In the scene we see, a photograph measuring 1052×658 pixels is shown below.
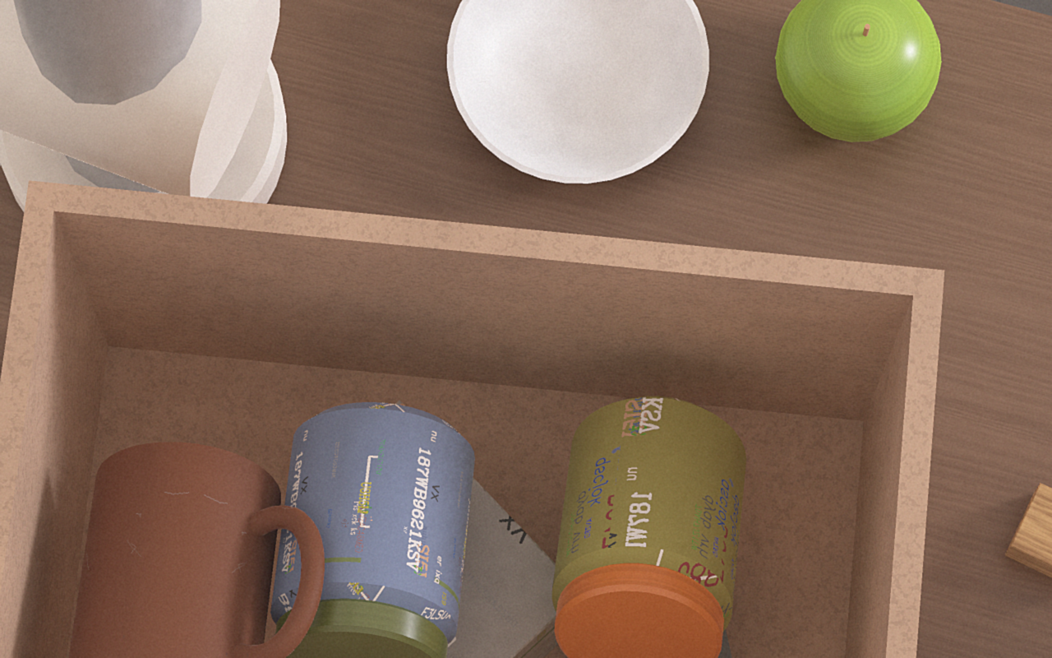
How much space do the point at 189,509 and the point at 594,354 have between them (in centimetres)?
21.6

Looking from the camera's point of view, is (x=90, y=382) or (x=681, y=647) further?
(x=90, y=382)

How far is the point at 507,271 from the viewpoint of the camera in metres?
1.54

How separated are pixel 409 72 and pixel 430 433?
0.26 m

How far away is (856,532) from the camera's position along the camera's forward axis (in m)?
1.70

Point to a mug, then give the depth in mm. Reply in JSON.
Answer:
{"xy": [189, 558], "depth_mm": 1529}

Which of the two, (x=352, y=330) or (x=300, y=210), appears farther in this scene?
(x=352, y=330)

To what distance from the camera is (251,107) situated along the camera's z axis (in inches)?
66.31

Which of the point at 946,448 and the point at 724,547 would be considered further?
the point at 946,448

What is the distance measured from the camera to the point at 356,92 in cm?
176.7

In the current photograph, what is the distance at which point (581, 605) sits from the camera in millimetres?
1559

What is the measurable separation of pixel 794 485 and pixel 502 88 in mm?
237

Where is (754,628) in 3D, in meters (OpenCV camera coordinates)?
(0.105, 0.138, 1.697)

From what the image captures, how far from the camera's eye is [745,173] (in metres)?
1.76

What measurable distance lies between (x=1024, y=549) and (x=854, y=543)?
7.8 centimetres

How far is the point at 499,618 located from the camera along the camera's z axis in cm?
162.0

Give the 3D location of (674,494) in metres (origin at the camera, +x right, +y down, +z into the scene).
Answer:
(0.063, 0.071, 1.577)

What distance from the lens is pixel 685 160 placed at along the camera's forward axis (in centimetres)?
175.9
